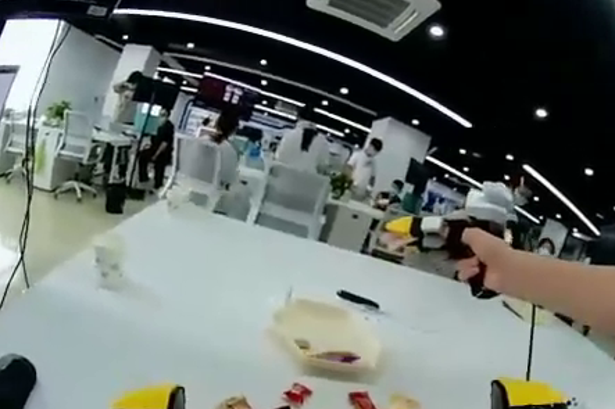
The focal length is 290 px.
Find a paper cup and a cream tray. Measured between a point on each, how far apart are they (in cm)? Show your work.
Paper cup: pixel (110, 262), depth ≈ 39.7 cm
Cream tray: pixel (325, 322), depth ≈ 59.1 cm
Offset in the image plane ≈ 38.6 cm
Depth offset = 59.1 - 39.7 = 19.4 cm
Straight-line distance = √(offset in the image plane² + depth offset²) = √(38.6² + 19.4²) = 43.2 cm
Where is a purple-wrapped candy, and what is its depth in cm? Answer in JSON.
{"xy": [336, 357], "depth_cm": 46.4}
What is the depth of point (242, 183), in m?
2.226
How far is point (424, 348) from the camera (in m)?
0.628
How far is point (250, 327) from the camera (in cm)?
49.1
